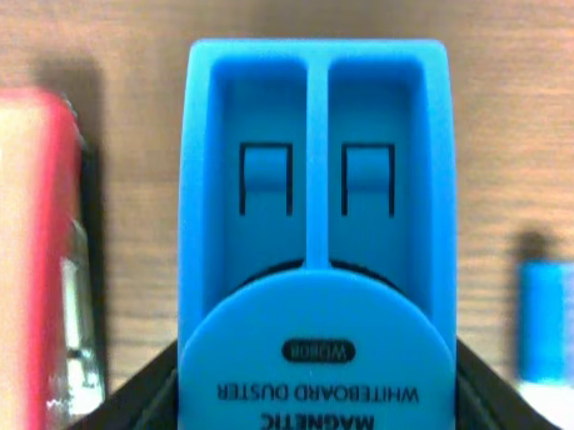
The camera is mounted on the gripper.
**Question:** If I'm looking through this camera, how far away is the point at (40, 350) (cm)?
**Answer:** 10.5 cm.

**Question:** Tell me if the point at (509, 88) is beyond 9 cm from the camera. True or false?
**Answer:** True.

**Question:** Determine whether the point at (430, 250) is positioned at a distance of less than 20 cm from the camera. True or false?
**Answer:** True.

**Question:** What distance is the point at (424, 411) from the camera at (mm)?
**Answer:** 69 mm.

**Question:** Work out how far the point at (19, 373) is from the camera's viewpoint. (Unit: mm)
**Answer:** 103 mm.

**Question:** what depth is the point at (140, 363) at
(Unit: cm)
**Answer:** 14.3 cm.

